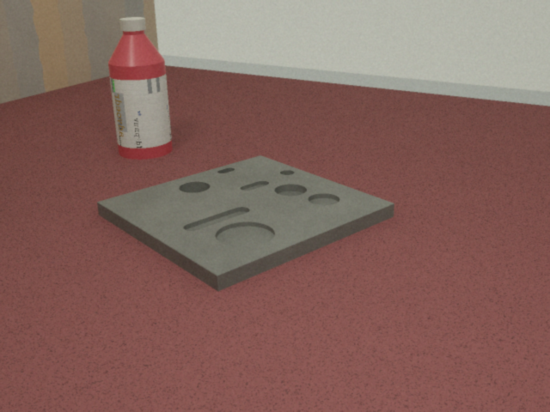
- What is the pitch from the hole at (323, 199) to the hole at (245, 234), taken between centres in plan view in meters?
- Approx. 0.109 meters.
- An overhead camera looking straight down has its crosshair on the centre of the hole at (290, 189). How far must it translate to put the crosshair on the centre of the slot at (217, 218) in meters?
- Approx. 0.100 meters.
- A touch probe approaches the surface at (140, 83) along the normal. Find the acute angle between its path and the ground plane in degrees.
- Approx. 0°.
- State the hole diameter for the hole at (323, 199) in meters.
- Approx. 0.032 meters.
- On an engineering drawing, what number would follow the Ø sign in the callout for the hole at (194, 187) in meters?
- Approx. 0.033 meters.
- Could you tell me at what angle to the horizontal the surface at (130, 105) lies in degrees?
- Approx. 90°.
